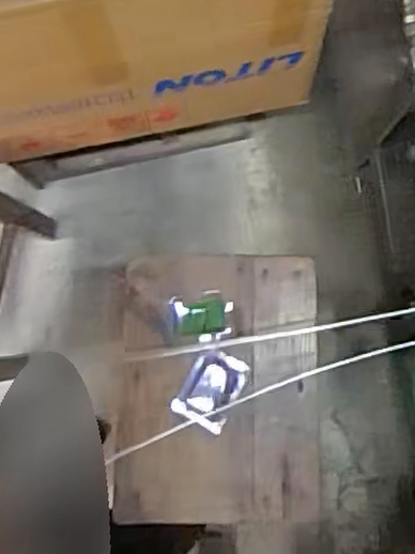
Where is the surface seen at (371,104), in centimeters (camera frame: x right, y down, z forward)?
(35.5, -37.3, 143.5)

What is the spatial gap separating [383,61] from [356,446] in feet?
2.601

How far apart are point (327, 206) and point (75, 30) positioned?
33.05 inches

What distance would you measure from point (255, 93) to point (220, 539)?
847mm

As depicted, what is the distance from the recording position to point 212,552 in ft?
4.649

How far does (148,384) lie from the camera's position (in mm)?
987

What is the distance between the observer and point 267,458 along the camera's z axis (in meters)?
0.936

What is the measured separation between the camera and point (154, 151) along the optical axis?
1420mm

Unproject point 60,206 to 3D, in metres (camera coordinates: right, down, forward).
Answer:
(-0.304, -0.152, 1.448)

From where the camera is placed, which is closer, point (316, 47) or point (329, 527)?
point (316, 47)

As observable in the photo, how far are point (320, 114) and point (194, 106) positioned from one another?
520mm

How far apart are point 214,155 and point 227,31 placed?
1.946 feet

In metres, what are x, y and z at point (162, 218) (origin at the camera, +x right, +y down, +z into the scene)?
(-0.094, -0.128, 1.459)

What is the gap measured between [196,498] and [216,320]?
216 millimetres

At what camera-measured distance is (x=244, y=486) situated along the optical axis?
0.932m

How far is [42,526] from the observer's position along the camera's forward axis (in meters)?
0.560

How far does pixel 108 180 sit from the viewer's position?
1.449 meters

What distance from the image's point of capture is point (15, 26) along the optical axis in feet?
2.407

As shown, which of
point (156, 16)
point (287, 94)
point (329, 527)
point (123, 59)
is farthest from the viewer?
point (329, 527)

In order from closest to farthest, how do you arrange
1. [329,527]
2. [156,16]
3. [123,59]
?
[156,16] < [123,59] < [329,527]

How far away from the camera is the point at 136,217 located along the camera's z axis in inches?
57.34

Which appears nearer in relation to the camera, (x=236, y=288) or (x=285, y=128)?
(x=236, y=288)

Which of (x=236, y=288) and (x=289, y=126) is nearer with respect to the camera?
(x=236, y=288)
